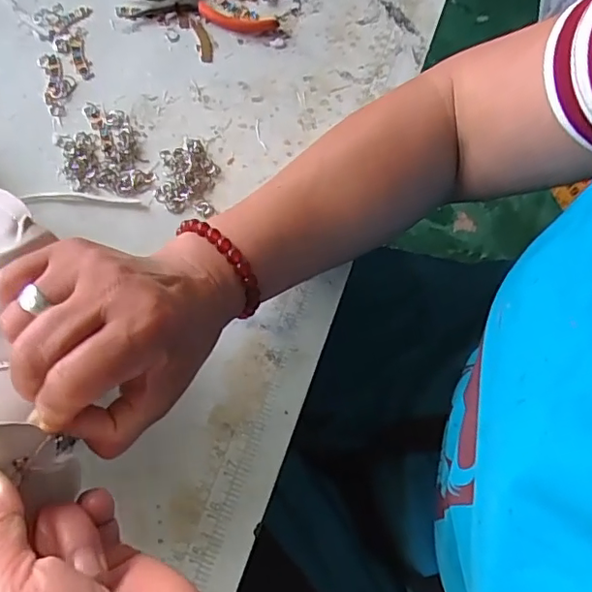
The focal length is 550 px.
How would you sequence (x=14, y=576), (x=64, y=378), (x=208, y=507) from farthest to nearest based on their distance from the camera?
1. (x=208, y=507)
2. (x=64, y=378)
3. (x=14, y=576)

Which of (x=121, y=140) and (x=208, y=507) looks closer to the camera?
(x=208, y=507)

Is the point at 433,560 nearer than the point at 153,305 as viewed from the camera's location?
No

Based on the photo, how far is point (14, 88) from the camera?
1.350 feet

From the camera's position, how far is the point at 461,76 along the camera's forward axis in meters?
0.329

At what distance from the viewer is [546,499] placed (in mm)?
187

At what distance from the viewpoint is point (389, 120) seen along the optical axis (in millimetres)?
330

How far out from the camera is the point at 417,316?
49.7cm

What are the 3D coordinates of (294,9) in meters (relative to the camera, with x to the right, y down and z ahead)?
(-0.002, -0.237, 0.459)

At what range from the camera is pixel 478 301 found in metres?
0.480

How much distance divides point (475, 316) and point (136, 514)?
1.004 ft

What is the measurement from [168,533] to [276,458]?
7.6cm

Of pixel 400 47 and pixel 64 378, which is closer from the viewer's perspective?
pixel 64 378

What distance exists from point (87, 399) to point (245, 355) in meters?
0.151

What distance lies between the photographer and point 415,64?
44.6 centimetres

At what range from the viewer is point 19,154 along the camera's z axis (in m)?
0.393

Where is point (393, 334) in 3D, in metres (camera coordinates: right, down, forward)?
(0.085, 0.034, 0.496)

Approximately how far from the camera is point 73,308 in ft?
0.716

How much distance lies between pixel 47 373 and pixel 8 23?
14.06 inches

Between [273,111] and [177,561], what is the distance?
1.035 ft

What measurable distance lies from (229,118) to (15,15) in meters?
0.199

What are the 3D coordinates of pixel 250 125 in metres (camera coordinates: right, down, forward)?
(-0.035, -0.129, 0.417)

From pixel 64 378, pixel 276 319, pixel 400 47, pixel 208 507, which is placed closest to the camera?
pixel 64 378
